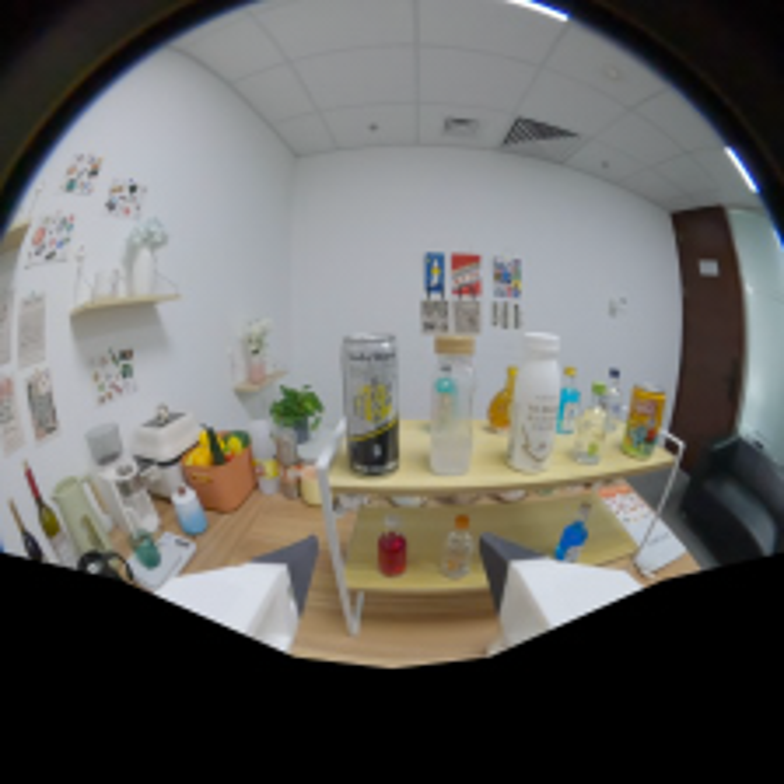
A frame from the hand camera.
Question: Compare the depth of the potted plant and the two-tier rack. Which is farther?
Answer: potted plant

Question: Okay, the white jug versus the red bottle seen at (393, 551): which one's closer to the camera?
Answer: white jug

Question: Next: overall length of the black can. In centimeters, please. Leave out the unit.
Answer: 13.6

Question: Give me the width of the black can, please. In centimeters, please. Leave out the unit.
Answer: 5.1

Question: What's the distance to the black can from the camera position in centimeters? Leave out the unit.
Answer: 28.7

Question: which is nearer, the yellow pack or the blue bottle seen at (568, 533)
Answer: yellow pack

